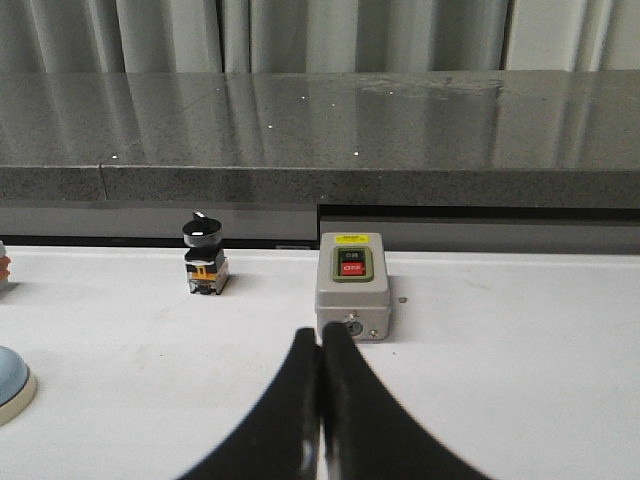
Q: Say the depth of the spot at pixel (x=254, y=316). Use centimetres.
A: 43.1 cm
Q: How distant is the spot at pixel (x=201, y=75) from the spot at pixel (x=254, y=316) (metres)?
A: 0.739 m
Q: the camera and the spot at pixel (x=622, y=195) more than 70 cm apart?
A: no
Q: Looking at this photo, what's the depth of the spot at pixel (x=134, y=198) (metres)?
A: 0.517 m
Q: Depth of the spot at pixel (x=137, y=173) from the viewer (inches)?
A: 19.9 in
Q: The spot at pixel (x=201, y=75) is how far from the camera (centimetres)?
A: 102.8 cm
